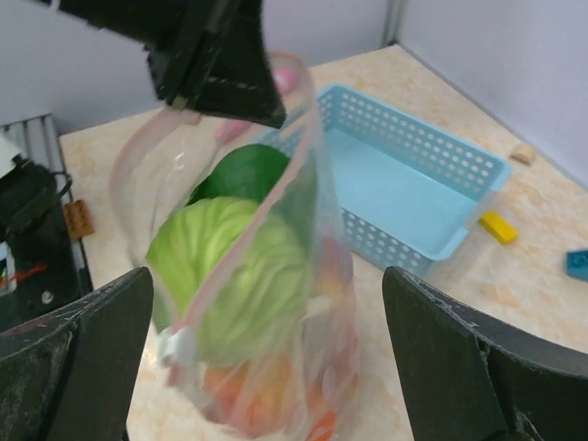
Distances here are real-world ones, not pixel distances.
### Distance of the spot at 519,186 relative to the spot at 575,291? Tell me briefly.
It comes to 18.4 cm.

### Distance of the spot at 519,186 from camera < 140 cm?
yes

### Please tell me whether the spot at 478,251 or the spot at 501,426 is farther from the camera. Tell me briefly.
The spot at 478,251 is farther.

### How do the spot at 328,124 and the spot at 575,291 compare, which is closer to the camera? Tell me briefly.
It looks like the spot at 575,291 is nearer.

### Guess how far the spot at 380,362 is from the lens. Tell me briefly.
Maybe 47.9 cm.

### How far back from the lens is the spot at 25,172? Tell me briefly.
I'd estimate 45.3 cm.

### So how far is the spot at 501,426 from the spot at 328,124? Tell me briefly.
That's roughly 67.1 cm.

